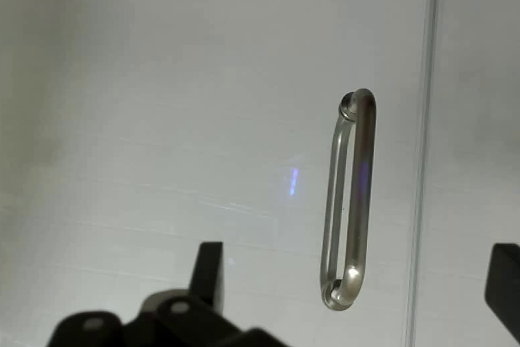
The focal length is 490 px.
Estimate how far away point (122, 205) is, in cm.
114.8
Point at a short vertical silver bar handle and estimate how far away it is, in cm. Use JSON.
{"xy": [362, 183], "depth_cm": 45.9}
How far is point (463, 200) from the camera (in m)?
1.19
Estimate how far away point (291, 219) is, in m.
1.16
